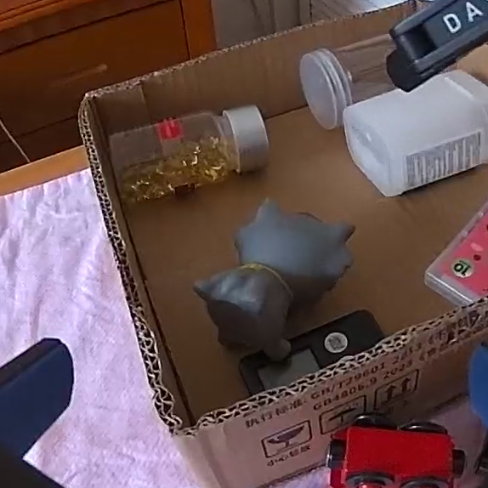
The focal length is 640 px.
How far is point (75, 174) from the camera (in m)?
0.435
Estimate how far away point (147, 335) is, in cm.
24.0
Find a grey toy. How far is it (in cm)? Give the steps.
Position in the image: (295, 256)
Opposite edges: (223, 343), (314, 216)
Size in pixels = sqrt((314 - 223)**2 + (343 - 216)**2) = 156 px
Real size ~ 7.3 cm
Distance from the camera = focal length * real size / size in pixels = 640 * 7.3 / 156 = 29.9 cm
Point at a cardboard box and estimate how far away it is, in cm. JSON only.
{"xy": [238, 440], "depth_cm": 22.0}
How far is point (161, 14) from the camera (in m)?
0.940
